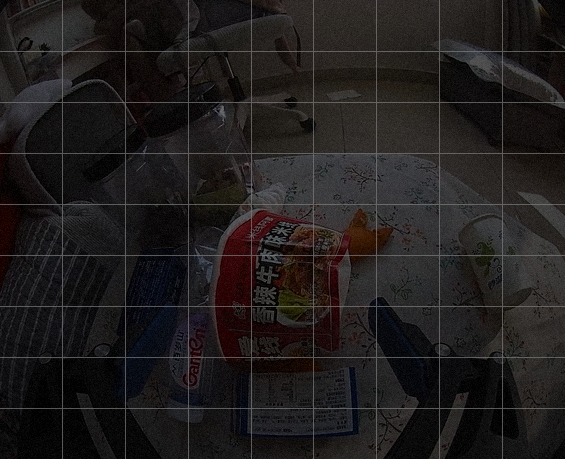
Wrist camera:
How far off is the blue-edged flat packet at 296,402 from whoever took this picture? 140 mm
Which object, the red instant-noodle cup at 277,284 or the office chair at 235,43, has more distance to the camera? the office chair
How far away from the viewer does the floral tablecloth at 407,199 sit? 256 mm
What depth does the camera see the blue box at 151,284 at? 211 mm
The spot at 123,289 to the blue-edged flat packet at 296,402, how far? 266 mm
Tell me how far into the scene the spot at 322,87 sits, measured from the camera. 1237 mm
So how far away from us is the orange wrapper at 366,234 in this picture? 219 mm
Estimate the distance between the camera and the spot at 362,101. 1029 mm
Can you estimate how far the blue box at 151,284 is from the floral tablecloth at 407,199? 303 mm
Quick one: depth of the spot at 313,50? 1173 mm
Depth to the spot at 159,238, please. 287 mm
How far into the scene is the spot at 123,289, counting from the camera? 266 mm
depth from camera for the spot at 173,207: 273 mm
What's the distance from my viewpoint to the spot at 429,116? 851 mm
